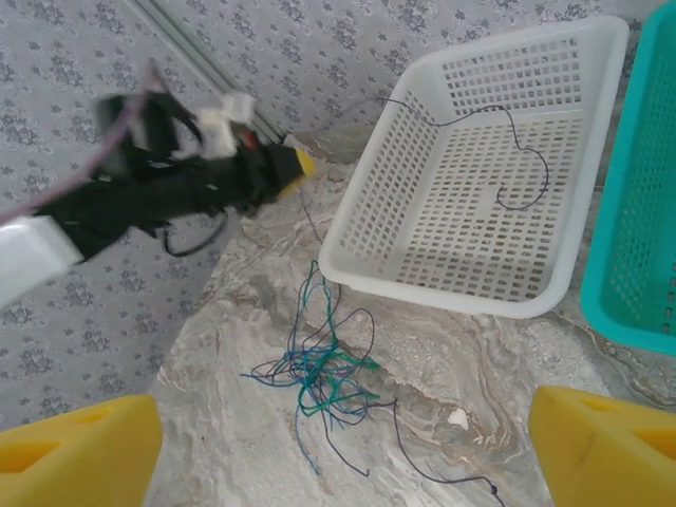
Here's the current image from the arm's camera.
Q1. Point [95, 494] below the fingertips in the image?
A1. Yes.

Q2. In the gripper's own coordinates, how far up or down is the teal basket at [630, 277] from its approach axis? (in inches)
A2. 3.6 inches down.

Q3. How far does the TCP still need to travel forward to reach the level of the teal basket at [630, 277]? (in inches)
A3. 9.1 inches.

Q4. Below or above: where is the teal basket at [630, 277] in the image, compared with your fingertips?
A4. Above.

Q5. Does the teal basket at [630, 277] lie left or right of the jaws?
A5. Right.

